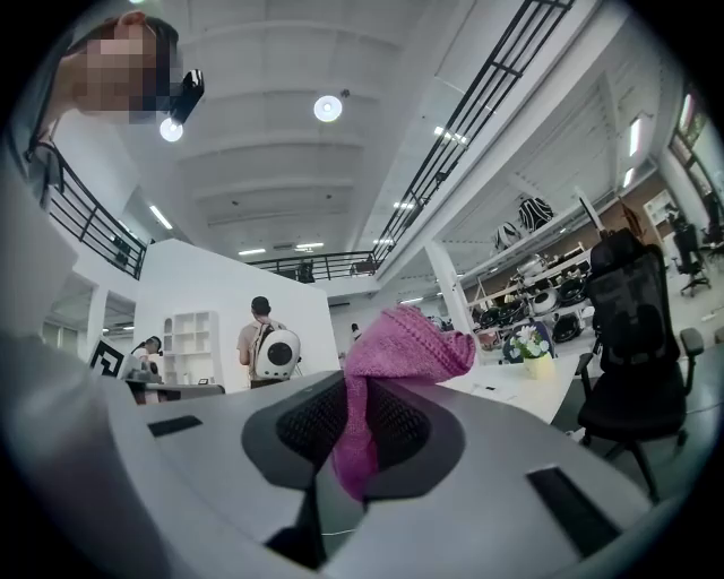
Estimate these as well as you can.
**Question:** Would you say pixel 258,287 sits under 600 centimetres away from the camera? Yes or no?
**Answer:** Yes

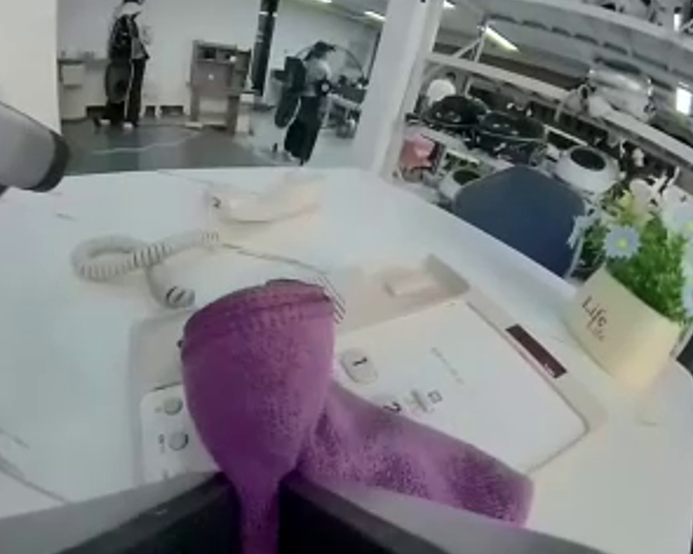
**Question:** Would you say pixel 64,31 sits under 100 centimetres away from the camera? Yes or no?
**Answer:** No

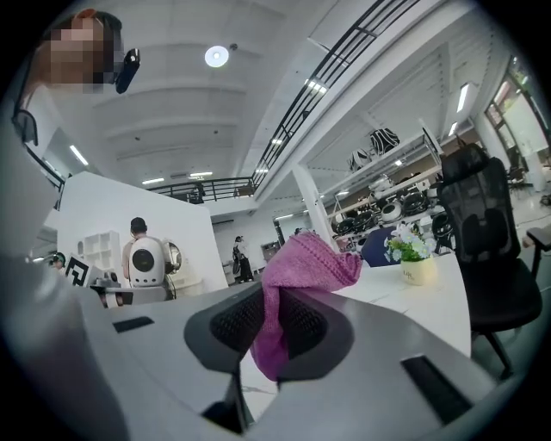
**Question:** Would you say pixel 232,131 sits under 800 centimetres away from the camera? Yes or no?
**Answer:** Yes

